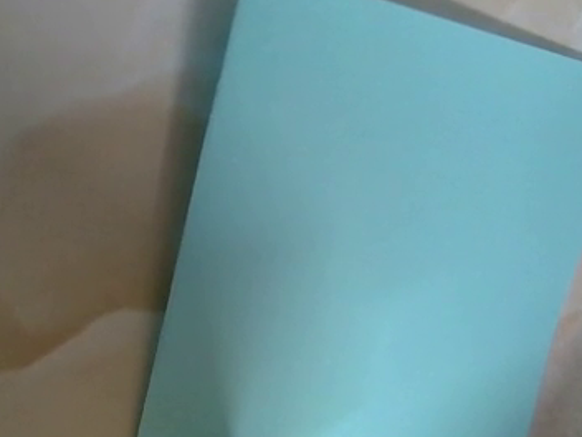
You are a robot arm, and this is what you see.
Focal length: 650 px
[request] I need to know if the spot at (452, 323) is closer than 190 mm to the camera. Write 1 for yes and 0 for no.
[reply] 1
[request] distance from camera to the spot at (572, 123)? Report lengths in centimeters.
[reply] Roughly 11.9 cm from the viewpoint.
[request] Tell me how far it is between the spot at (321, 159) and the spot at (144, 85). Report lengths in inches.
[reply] Close to 1.1 in.
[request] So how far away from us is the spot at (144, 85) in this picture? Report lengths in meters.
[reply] 0.065 m from the camera.
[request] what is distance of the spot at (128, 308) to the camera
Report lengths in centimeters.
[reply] The depth is 7.2 cm.
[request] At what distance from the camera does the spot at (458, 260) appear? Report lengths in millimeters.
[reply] It's roughly 110 mm from the lens.
